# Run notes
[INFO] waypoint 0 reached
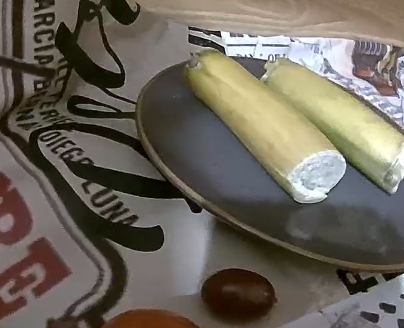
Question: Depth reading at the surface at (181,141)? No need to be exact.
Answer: 20 centimetres

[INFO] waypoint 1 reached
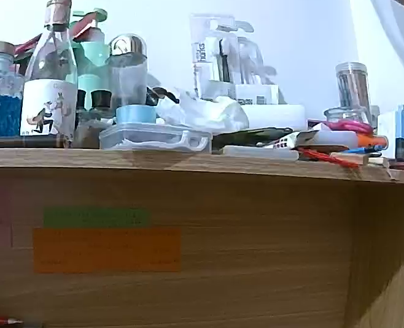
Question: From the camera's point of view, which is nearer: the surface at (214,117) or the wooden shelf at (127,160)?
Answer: The wooden shelf at (127,160)

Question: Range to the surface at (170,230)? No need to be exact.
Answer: 52 centimetres

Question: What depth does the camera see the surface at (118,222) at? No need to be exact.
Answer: 50 centimetres

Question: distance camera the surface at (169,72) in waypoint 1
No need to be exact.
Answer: 56 centimetres

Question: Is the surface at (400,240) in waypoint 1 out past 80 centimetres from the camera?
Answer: No

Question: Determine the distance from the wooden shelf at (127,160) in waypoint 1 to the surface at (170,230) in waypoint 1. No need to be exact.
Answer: 25 centimetres

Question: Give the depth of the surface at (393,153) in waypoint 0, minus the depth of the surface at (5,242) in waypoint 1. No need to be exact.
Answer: -25 centimetres

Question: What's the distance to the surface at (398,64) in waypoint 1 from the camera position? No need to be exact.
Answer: 59 centimetres

